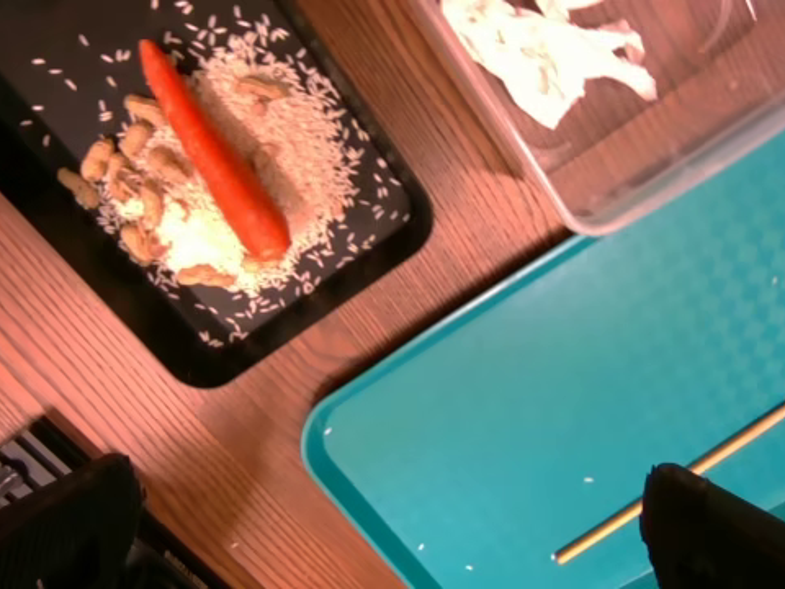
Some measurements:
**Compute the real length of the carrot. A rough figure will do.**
13 cm

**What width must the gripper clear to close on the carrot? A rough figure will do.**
2 cm

